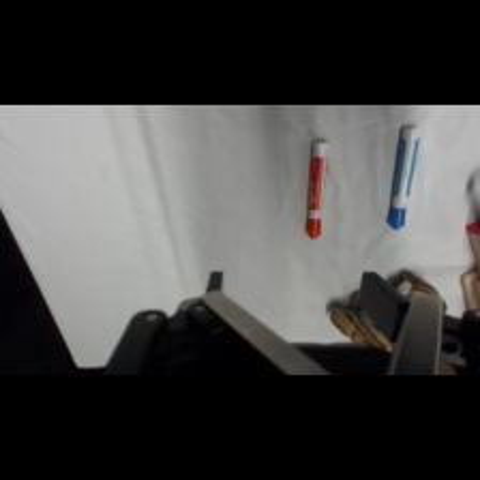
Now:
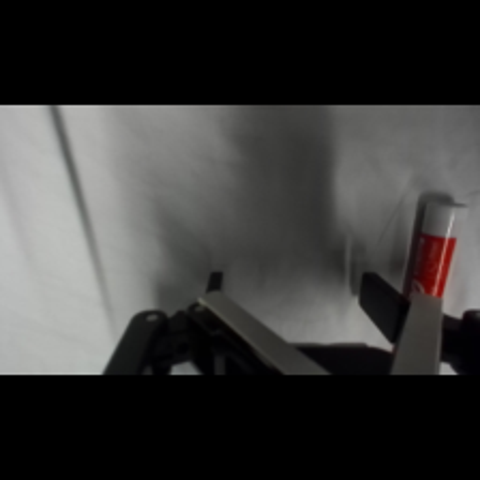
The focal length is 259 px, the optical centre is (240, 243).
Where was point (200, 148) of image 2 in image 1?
[211, 119]
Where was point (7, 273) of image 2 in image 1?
[126, 179]
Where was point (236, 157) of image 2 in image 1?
[227, 123]
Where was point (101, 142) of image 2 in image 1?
[169, 117]
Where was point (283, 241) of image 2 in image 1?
[250, 162]
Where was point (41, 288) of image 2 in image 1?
[141, 187]
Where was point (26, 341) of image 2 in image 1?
[133, 214]
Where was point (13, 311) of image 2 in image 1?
[128, 198]
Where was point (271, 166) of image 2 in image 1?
[242, 126]
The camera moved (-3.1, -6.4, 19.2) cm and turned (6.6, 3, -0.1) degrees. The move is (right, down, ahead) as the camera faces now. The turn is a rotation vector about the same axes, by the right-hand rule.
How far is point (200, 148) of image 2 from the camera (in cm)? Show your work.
In image 1: (211, 119)
Lens distortion: small
Without the rotation = (211, 119) rotated by (-6.6, -3, 0.1) degrees = (199, 153)
Shift in y = 153 - 148 = 5 px, too small to triangulate
Depth by eye ≈ 13.8 cm
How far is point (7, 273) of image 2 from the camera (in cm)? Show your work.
In image 1: (126, 179)
Lens distortion: small
Without the rotation = (126, 179) rotated by (-6.6, -3, 0.1) degrees = (112, 209)
Shift in x = 112 - 7 = 105 px
Pixels from centre = 112 - 240 = -128 px
Depth = (focal length × move right - pixels from centre × move ahead) / shift = (259 × (-3.1) - (-128) × 19.2) / 105 = (-802.9 - (-2457.6)) / 105 = 1654.7 / 105 = 15.8 cm
